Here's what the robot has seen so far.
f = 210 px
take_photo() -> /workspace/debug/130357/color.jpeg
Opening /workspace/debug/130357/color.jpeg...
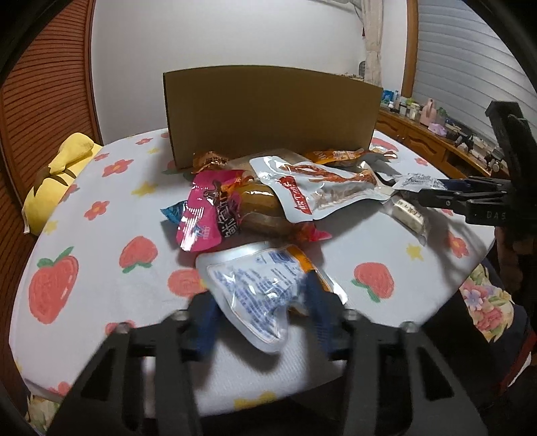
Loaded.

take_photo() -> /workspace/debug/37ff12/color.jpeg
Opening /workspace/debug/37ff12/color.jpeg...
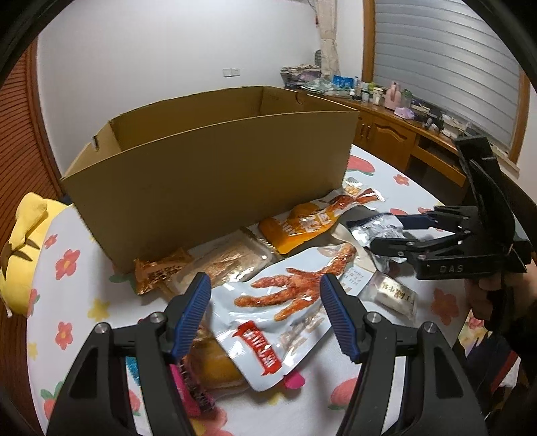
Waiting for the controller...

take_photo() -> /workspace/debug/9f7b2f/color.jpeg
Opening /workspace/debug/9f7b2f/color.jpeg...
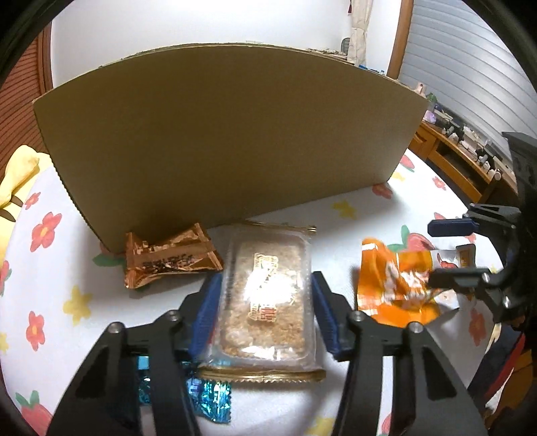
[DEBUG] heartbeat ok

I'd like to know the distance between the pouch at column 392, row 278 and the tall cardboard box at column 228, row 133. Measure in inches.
Approx. 5.4 inches
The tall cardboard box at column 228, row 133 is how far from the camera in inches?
Approx. 3.8 inches
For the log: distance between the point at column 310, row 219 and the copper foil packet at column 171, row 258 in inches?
Approx. 4.4 inches
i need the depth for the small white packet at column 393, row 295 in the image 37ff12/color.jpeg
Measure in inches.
Approx. 5.9 inches
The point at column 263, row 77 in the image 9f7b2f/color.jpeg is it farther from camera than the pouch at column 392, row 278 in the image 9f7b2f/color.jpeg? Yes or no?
No
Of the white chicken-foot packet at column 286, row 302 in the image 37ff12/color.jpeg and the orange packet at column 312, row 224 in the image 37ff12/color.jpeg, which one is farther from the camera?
The orange packet
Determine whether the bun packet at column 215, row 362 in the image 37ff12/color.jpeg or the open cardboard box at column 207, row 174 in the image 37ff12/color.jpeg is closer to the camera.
The bun packet
